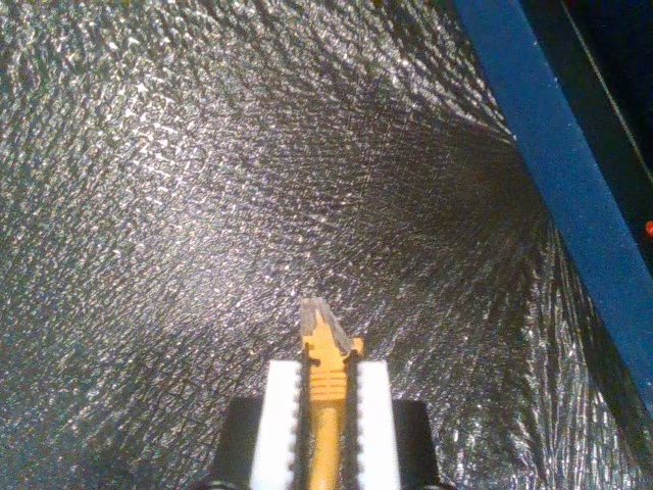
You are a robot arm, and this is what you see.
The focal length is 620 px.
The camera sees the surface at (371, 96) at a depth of 16.3 inches.
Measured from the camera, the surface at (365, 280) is 15.0 inches away.
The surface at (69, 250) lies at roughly 14.1 inches from the camera.
